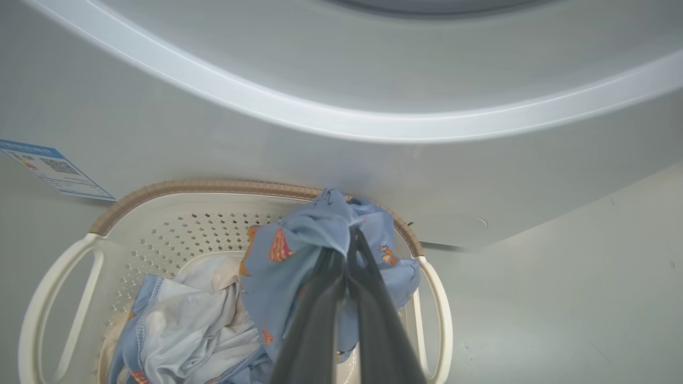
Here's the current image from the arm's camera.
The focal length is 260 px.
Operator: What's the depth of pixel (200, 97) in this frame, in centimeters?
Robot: About 16.9cm.
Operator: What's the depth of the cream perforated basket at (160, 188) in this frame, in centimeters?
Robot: I'd estimate 22.2cm.
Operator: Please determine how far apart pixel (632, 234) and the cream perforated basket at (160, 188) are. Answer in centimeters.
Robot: The distance is about 97.2cm.
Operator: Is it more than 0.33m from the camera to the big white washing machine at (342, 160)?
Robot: no
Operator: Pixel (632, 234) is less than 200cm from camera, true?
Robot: yes
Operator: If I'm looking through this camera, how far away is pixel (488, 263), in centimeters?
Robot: Approximately 46.3cm.
